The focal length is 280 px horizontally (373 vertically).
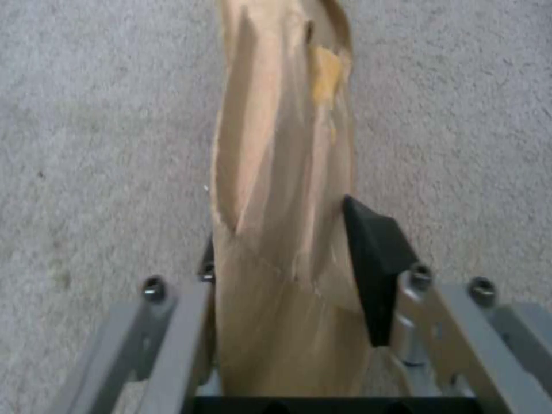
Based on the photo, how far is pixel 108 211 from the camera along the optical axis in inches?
5.06

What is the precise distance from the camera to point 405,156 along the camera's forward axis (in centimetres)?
14.7

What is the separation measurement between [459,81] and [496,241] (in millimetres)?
75

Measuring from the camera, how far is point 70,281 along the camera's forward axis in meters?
0.118

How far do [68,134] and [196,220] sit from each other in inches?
2.98

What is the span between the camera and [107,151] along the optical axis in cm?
13.8

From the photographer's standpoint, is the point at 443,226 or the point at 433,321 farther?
the point at 443,226

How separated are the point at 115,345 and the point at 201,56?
0.132 metres

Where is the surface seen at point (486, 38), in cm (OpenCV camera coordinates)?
(13.5, -8.2, 17.7)

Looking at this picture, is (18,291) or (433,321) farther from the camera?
(18,291)

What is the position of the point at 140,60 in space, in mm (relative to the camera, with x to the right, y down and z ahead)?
(-77, -63, 158)

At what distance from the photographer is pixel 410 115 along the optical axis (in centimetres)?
15.5

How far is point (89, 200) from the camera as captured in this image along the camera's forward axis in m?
0.130

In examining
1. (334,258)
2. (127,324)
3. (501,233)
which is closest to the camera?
(127,324)

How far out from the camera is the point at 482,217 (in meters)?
0.138

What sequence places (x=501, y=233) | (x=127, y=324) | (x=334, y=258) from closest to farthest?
(x=127, y=324) < (x=334, y=258) < (x=501, y=233)

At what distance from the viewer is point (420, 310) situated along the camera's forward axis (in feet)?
0.256

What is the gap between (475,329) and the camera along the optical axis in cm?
6.3

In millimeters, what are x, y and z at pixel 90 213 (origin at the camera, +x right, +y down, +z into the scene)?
(-85, 2, 128)

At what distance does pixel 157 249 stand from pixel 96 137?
58 millimetres

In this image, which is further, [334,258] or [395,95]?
[395,95]

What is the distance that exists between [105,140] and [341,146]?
0.116m
